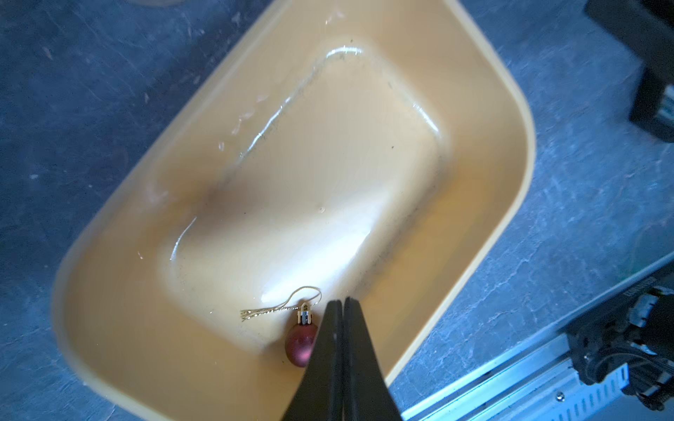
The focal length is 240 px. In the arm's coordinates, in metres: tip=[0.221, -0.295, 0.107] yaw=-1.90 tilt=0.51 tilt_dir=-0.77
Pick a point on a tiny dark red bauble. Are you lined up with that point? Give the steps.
Tiny dark red bauble: at (300, 336)
Going straight down, the gripper lands at: (312, 273)
Offset right in the image ~ -0.010 m
Offset up in the image ~ -0.038 m
Image right, in the arm's axes = (cos(yaw), sin(yaw)) = (cos(-1.90), sin(-1.90)) = (-0.323, -0.946)
Image up, in the arm's axes = (-sin(yaw), cos(yaw)) = (0.946, -0.323)
Move = offset right * image right + offset up * image up = -0.010 * (-0.323, -0.946) + (-0.038) * (0.946, -0.323) = (-0.033, 0.022) m
New position = tip + move = (0.221, -0.295) + (-0.033, 0.022) = (0.188, -0.273) m
Length of the move = sqrt((-0.033)**2 + 0.022**2) = 0.040 m
Lined up (within 0.02 m)? 0.040 >= 0.02, so no
